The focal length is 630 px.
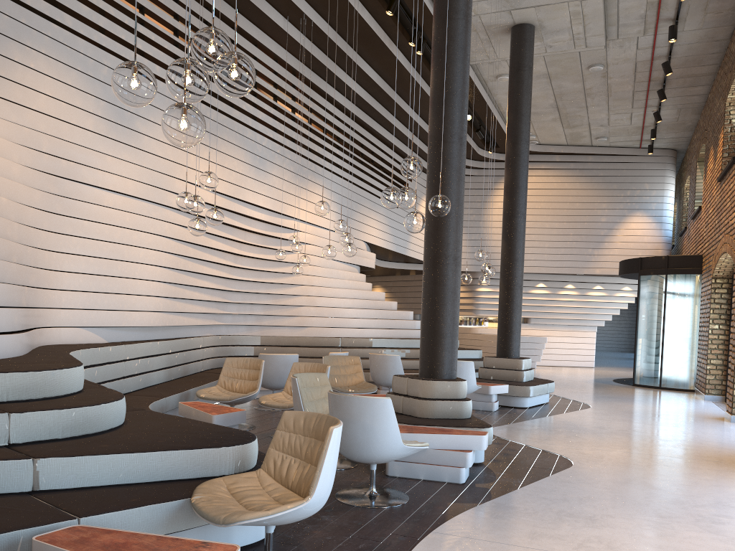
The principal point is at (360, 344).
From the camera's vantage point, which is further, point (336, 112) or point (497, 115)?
point (497, 115)

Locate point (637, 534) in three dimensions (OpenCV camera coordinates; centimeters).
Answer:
(171, 117, 389)

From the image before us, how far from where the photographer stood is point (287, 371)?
840 cm

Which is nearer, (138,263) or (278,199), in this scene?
(138,263)

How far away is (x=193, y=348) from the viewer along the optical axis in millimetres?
9028

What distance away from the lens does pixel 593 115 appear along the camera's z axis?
14.7 metres

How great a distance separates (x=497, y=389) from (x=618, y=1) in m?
6.09

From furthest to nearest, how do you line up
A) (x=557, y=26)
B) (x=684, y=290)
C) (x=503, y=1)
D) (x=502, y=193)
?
1. (x=502, y=193)
2. (x=684, y=290)
3. (x=557, y=26)
4. (x=503, y=1)

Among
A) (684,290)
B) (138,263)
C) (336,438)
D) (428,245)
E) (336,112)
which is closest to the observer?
(336,438)

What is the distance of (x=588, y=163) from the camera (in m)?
17.4

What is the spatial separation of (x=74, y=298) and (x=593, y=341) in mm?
16327

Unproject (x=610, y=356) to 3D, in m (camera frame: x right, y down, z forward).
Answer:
(10.45, 0.54, 26.41)

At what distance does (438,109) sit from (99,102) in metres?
3.44

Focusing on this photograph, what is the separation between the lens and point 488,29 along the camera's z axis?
1025 centimetres

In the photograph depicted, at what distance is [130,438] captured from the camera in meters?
3.56

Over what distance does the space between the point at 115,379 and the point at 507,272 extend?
6304 mm

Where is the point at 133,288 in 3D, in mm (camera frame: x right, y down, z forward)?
(-2531, -615, 7055)

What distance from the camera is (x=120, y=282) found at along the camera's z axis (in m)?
6.86

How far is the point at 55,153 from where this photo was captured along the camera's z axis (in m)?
5.99

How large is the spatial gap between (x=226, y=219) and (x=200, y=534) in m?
6.28

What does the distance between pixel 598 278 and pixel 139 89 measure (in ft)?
58.2

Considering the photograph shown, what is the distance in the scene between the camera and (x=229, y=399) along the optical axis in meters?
6.70

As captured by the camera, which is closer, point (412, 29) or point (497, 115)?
point (412, 29)
